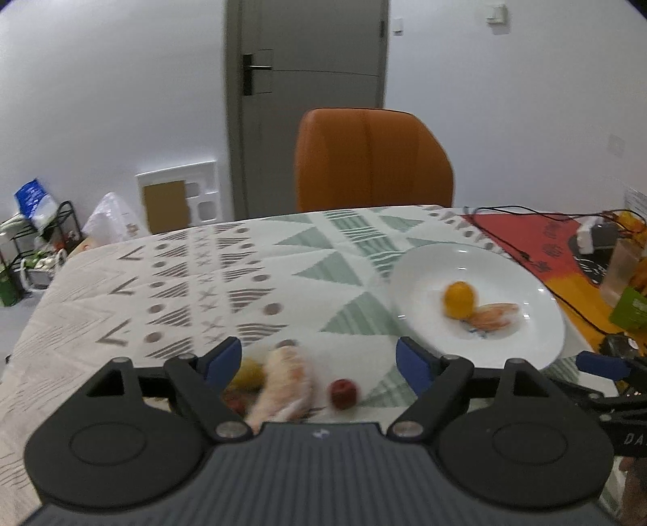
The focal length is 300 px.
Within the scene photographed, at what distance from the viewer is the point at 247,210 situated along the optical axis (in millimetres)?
1683

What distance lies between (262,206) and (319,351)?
1537mm

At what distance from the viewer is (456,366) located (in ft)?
0.301

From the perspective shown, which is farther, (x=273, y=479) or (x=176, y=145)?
(x=176, y=145)

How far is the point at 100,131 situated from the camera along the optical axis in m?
1.151

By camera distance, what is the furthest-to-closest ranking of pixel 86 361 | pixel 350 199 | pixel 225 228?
pixel 350 199, pixel 225 228, pixel 86 361

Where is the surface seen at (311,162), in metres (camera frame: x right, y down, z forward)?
(-0.020, -0.238, 0.638)

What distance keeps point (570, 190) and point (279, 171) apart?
4.647 ft

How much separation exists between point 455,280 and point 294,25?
155.0 cm

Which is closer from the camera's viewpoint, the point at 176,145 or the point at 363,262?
the point at 363,262

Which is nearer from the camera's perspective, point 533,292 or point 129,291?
point 533,292

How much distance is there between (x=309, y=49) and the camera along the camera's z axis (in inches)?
49.93

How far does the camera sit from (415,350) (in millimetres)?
123

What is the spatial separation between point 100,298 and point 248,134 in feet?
4.521

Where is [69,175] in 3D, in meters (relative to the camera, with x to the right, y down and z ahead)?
(-1.421, -0.537, 1.194)

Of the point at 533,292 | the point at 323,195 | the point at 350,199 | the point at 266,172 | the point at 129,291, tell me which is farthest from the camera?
the point at 266,172

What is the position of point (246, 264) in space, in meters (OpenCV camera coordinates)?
(-0.092, -0.007, 0.365)

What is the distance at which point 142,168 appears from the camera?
4.447 feet

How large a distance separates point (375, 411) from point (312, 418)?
0.163 feet

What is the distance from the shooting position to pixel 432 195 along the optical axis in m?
0.791

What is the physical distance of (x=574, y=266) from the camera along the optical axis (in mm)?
411

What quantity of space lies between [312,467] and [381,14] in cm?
192.2

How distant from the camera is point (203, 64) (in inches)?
45.91
